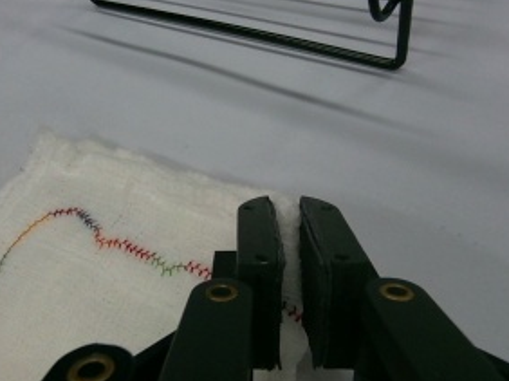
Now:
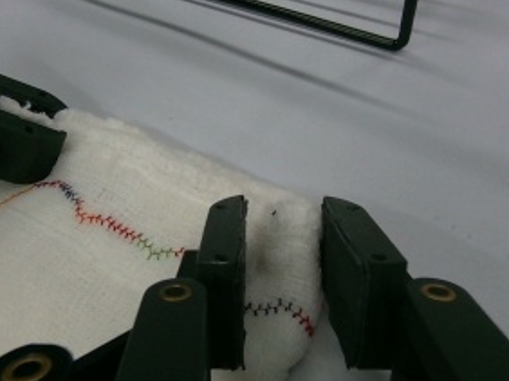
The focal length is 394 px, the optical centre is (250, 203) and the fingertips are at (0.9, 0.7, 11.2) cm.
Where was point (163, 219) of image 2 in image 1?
[173, 237]
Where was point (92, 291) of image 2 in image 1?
[116, 310]
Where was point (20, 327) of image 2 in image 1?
[54, 348]
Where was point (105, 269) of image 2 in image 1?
[125, 289]
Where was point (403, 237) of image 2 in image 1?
[413, 246]
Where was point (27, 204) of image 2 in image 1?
[49, 234]
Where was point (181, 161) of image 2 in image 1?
[181, 182]
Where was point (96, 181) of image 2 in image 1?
[112, 208]
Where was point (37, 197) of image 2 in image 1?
[56, 226]
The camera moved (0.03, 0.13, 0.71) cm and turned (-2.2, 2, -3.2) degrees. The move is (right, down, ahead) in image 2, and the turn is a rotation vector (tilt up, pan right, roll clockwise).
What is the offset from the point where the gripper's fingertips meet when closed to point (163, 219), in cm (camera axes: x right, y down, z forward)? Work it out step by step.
In image 1: (173, 237)
Lens distortion: small
Without the rotation = (173, 237) rotated by (2.2, -2, 3.2) degrees = (157, 217)
Parallax in x = 157 - 163 = -6 px, too small to triangulate
Depth ≈ 10.7 cm
Right of the camera = (x - centre x) × depth / focal length = (163 - 250) × 10.7 / 394 = -2.4 cm
Down from the camera = (y - centre y) × depth / focal length = (219 - 203) × 10.7 / 394 = 0.4 cm
Offset = (right, down, depth) - fingertips = (-2.4, 0.4, 10.7) - (0.9, 0.7, 11.2) = (-3.3, -0.3, -0.5) cm
Between the fingers? maybe
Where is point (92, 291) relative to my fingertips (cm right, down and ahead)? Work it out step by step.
In image 1: (116, 310)
Lens distortion: small, but there's too little parallax to triangulate reliably
Depth ≈ 9.7 cm
Right of the camera = (x - centre x) × depth / focal length = (92 - 250) × 9.7 / 394 = -3.9 cm
Down from the camera = (y - centre y) × depth / focal length = (291 - 203) × 9.7 / 394 = 2.2 cm
Offset = (right, down, depth) - fingertips = (-3.9, 2.2, 9.7) - (0.9, 0.7, 11.2) = (-4.8, 1.5, -1.5) cm
Between the fingers? maybe
